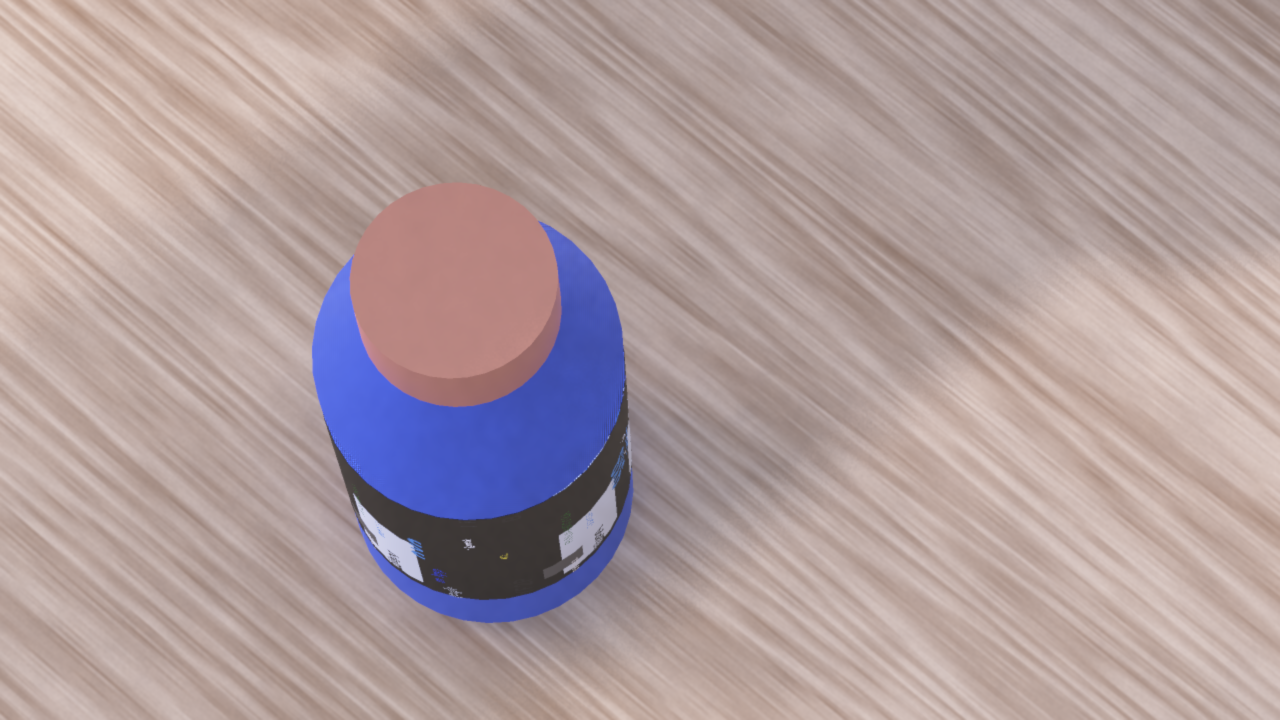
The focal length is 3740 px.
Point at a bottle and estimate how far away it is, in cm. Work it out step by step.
Location: (477, 404)
Opposite edges: (330, 438), (624, 365)
Apparent size = √((624 − 330)² + (438 − 365)²) = 303 px
Physical size ≈ 4.6 cm
Depth = focal length × physical size ÷ apparent size = 3740 × 4.6 ÷ 303 = 56.8 cm
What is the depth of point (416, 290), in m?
0.54
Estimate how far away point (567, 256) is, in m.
0.56
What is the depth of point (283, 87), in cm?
66.0
